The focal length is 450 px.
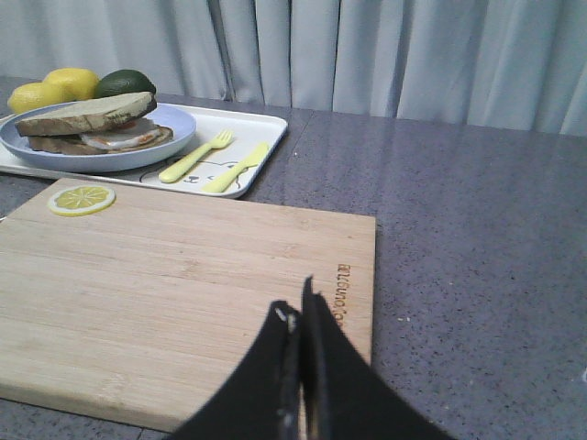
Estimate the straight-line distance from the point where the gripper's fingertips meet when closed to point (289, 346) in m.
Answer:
0.028

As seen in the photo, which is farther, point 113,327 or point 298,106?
point 298,106

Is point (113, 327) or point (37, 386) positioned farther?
point (113, 327)

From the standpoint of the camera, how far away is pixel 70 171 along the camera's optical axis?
1.636ft

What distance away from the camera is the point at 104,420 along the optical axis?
0.854 ft

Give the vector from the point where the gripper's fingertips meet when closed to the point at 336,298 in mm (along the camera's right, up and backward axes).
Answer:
(31, -34, -217)

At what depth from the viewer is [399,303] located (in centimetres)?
35.5

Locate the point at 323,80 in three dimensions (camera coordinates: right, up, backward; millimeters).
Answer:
(55, 217, -761)

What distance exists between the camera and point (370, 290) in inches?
13.47

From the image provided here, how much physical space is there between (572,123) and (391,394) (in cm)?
78.2

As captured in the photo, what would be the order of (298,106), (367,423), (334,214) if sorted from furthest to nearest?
(298,106) → (334,214) → (367,423)

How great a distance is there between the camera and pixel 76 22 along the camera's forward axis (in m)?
0.799

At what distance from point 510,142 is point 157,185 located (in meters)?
0.521

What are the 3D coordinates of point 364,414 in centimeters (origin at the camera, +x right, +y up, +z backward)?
(1.1, -3.0, -6.6)

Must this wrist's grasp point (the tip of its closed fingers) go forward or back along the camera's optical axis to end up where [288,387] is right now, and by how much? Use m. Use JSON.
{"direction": "back", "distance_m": 0.040}

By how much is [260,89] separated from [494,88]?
1.252ft

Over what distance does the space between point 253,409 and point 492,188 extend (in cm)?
53.7

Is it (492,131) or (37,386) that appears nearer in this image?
(37,386)

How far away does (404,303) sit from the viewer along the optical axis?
0.355 meters

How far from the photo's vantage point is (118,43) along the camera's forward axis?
0.804 metres

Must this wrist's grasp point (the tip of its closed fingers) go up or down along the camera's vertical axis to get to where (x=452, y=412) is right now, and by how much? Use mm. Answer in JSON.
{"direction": "down", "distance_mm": 90}

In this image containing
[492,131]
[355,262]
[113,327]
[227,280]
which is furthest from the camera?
[492,131]

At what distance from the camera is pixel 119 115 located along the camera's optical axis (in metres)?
0.508

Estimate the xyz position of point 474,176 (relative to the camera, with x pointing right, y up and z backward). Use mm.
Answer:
(232, 42, -573)

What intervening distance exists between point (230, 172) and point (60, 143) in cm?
19.4

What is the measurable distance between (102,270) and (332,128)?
44.8 cm

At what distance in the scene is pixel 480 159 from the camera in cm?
61.9
